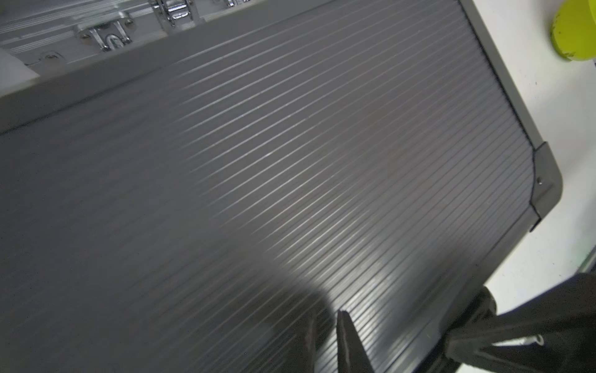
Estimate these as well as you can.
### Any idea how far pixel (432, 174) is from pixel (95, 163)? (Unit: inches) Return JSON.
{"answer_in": 6.9}

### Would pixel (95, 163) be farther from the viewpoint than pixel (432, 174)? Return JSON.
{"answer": false}

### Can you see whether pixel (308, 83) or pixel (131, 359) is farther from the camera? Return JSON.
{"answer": "pixel (308, 83)"}

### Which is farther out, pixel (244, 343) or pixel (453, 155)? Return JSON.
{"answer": "pixel (453, 155)"}

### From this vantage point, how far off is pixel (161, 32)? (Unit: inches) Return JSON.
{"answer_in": 3.7}

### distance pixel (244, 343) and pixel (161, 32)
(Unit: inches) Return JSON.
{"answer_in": 5.6}

